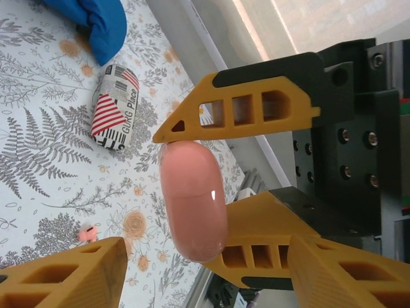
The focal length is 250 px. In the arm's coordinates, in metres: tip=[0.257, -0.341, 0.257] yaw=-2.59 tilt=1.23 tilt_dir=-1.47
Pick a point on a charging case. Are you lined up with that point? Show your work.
Charging case: at (192, 198)
Spot straight below the gripper: (207, 248)
Error right in the image: about -0.021 m
Error up in the image: about 0.010 m
Image right, in the arm's axes = (cos(yaw), sin(yaw)) = (cos(-2.59), sin(-2.59)) = (-0.852, -0.524)
Image up, in the arm's axes = (-sin(yaw), cos(yaw)) = (0.524, -0.852)
Move = error right * image right + error up * image up = -0.021 * (-0.852, -0.524) + 0.010 * (0.524, -0.852) = (0.023, 0.002) m
Target = tip + move = (0.257, -0.341) + (0.023, 0.002) = (0.280, -0.339) m
Distance to move = sqrt(0.023^2 + 0.002^2) = 0.023 m
Lined up (within 0.02 m)? 0.023 >= 0.02, so no
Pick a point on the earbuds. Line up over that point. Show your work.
Earbuds: at (86, 233)
Spot straight below the gripper: (207, 248)
Error right in the image: about 0.067 m, after correcting for the viewing angle (in raw pixels, the point is left of the landing spot)
Error up in the image: about 0.061 m
Image right, in the arm's axes = (cos(yaw), sin(yaw)) = (cos(-2.59), sin(-2.59)) = (-0.852, -0.524)
Image up, in the arm's axes = (-sin(yaw), cos(yaw)) = (0.524, -0.852)
Move = error right * image right + error up * image up = 0.067 * (-0.852, -0.524) + 0.061 * (0.524, -0.852) = (-0.025, -0.087) m
Target = tip + move = (0.257, -0.341) + (-0.025, -0.087) = (0.232, -0.428) m
Distance to move = sqrt((-0.025)^2 + (-0.087)^2) = 0.091 m
Lined up to begin with (within 0.02 m)? 0.091 >= 0.02, so no
